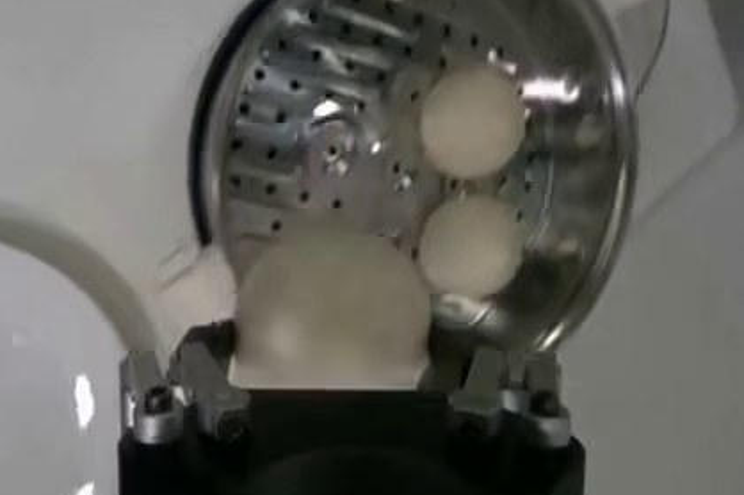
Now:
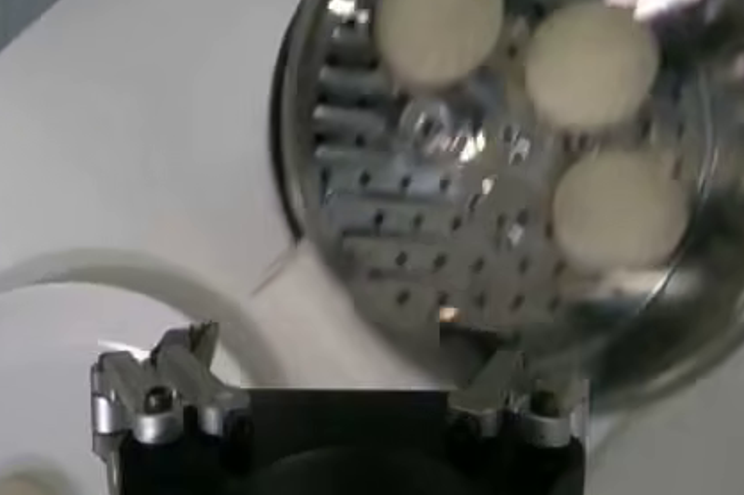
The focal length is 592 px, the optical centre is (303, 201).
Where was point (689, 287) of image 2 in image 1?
[510, 316]
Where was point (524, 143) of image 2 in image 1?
[406, 179]
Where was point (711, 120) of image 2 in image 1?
[551, 182]
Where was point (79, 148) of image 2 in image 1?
out of view
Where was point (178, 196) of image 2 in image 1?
[72, 159]
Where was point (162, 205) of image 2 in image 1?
[54, 165]
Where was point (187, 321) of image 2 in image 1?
[65, 284]
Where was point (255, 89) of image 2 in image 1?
[166, 66]
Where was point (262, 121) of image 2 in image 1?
[168, 99]
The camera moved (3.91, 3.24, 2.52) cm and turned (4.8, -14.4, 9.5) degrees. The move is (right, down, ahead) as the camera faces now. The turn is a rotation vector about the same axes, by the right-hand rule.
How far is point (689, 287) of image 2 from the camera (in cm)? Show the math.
Same point in image 1: (510, 316)
Lens distortion: small
With the camera's turn undone = (510, 316) rotated by (-4.8, 14.4, -9.5) degrees = (728, 333)
Disparity in y = 333 - 287 = 46 px
Pixels from centre = 333 - 201 = 132 px
Depth = (focal length · move down - pixels from centre · move ahead) / disparity = (592 · 3.24 - 132 · 2.52) / 46 = (1918.08 - 332.64) / 46 = 1585.44 / 46 = 34.5 cm
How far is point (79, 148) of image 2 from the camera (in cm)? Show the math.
Same point in image 1: out of view, so can't triangulate
Depth by eye ≈ 47.1 cm
